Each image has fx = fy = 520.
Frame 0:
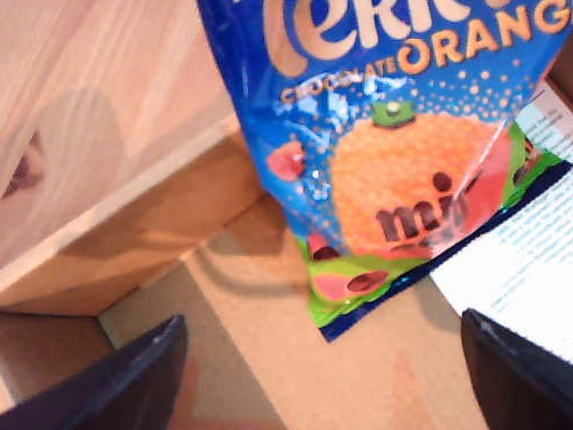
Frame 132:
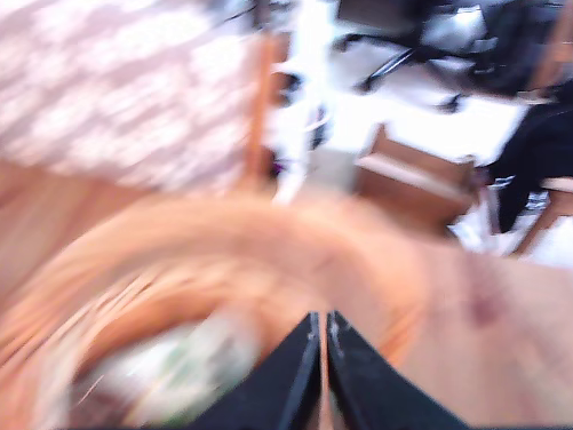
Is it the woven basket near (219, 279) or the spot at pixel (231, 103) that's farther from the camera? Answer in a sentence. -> The spot at pixel (231, 103), it's more distant.
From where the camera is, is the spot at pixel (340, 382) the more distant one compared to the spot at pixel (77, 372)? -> No
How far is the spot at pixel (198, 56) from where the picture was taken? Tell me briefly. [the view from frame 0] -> Close to 20.7 centimeters.
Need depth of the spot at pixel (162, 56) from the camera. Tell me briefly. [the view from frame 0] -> 20.8 centimeters.
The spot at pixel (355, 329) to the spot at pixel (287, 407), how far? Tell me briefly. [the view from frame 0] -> ~3.4 centimeters
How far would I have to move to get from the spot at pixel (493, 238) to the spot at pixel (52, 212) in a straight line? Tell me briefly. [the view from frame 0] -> Around 16.1 centimeters.
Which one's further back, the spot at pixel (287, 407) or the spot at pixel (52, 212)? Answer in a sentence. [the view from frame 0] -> The farther one is the spot at pixel (52, 212).
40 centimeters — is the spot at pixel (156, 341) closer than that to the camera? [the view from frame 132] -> Yes
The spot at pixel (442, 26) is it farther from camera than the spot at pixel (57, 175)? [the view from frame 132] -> Yes
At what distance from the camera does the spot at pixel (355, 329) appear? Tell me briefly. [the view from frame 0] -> Roughly 17.6 centimeters from the viewpoint.
